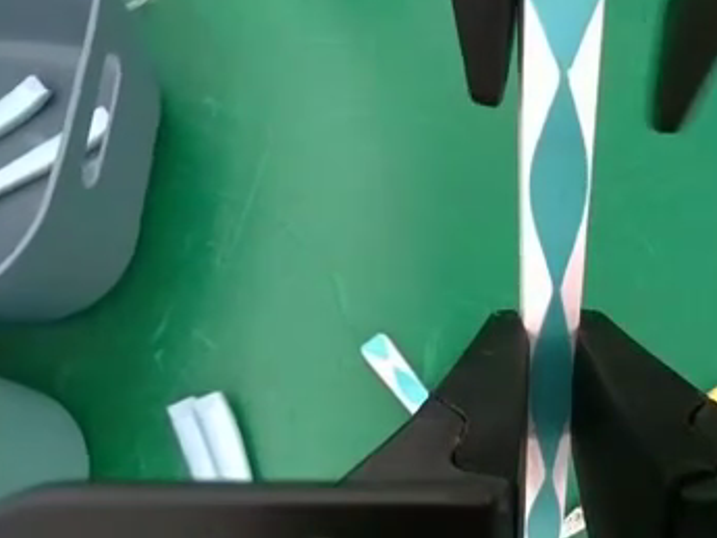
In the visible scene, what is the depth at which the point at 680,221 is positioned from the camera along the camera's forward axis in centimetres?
35.8

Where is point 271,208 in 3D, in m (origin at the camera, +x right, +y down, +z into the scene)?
(-0.046, -0.033, 0.382)

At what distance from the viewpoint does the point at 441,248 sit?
1.207 ft

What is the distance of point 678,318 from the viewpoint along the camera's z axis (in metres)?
0.345

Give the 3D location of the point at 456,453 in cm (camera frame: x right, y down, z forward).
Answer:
(0.9, 1.7, 6.4)

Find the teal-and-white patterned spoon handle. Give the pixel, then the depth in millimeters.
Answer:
[535,169], 90 millimeters

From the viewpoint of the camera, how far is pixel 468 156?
37.9cm

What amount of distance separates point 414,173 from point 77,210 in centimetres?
16.8

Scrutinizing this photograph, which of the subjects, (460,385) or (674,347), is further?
(674,347)

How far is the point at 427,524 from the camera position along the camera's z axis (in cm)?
3.5

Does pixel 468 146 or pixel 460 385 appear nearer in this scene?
pixel 460 385

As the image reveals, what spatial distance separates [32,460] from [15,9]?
0.231m

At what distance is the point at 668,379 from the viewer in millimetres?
75

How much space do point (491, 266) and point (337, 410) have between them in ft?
0.360

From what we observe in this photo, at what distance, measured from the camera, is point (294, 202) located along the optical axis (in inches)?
15.04

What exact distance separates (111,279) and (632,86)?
1.003 feet

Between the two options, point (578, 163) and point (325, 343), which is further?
point (325, 343)

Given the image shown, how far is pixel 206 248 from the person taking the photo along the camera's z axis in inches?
14.99
